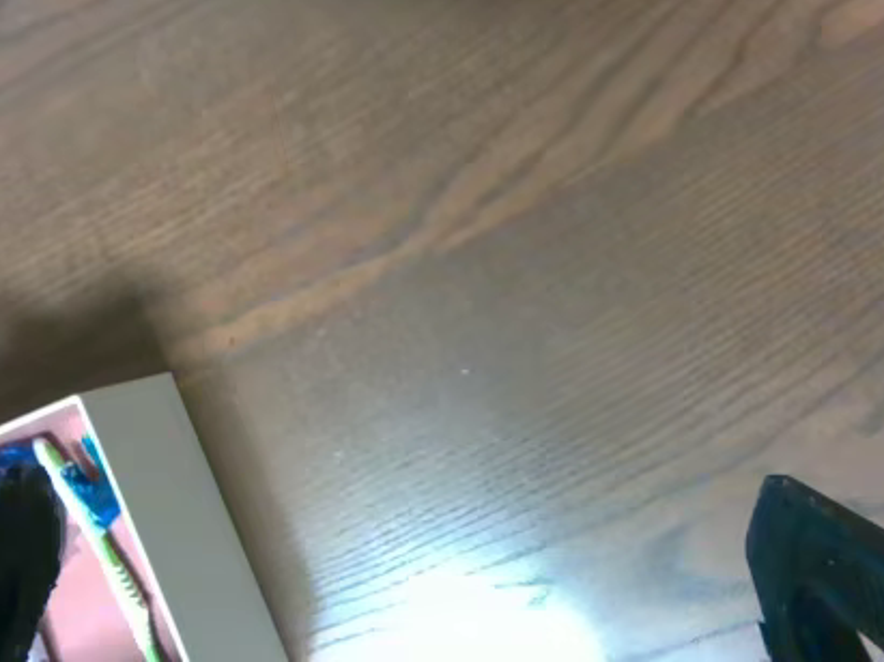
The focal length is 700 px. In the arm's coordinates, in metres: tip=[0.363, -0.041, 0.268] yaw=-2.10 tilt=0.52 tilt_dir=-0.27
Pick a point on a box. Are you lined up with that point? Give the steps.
Box: at (173, 531)
Spot straight below the gripper: (478, 375)
Error right in the picture: about -0.143 m
Error up in the picture: about -0.073 m
Picture right, in the arm's axes = (cos(yaw), sin(yaw)) = (cos(-2.10), sin(-2.10)) = (-0.505, -0.863)
Picture up, in the arm's axes = (-sin(yaw), cos(yaw)) = (0.863, -0.505)
Move = error right * picture right + error up * picture up = -0.143 * (-0.505, -0.863) + (-0.073) * (0.863, -0.505) = (0.009, 0.160) m
New position = tip + move = (0.363, -0.041) + (0.009, 0.160) = (0.372, 0.119) m
Distance to move = sqrt(0.009^2 + 0.160^2) = 0.160 m
Lined up (within 0.02 m)? 0.160 >= 0.02, so no
